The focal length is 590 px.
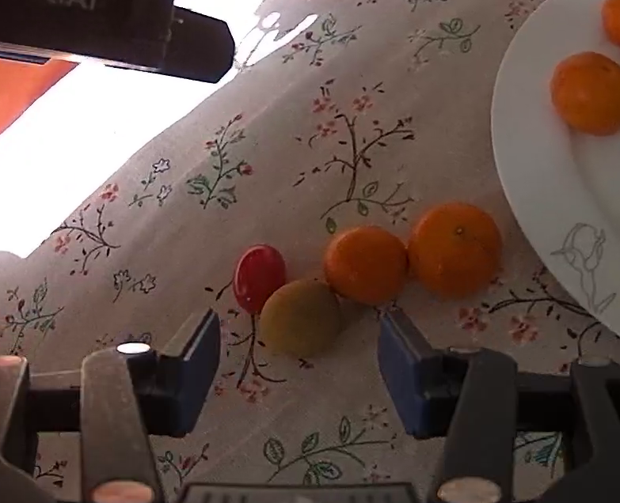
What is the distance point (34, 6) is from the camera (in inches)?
3.10

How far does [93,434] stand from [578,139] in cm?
19.8

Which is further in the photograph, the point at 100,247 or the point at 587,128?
the point at 100,247

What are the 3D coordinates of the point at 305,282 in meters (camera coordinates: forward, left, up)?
(0.202, 0.002, -0.011)

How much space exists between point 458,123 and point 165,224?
136 mm

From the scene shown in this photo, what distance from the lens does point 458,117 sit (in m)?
0.239

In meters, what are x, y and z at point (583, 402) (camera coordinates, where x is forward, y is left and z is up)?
(0.076, -0.039, -0.022)

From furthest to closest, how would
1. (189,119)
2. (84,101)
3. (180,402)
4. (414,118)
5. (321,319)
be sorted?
(84,101), (189,119), (414,118), (321,319), (180,402)

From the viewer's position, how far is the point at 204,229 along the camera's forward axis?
252mm

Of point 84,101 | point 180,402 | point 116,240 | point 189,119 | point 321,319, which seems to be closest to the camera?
point 180,402

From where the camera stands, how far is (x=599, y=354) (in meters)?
0.174

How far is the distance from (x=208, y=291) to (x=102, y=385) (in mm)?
153

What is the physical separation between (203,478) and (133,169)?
0.160 meters

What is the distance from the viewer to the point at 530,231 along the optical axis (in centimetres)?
18.7

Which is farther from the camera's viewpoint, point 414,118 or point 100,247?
point 100,247

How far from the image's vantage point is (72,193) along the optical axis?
0.292 m

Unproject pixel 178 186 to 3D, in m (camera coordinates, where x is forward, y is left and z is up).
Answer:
(0.268, 0.061, 0.030)

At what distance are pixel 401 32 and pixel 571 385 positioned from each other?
0.229 m

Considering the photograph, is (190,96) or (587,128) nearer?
(587,128)

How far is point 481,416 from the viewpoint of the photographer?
0.250ft

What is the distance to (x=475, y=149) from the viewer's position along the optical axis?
22.8 centimetres

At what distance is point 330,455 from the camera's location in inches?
7.35

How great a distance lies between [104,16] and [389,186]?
6.35 inches
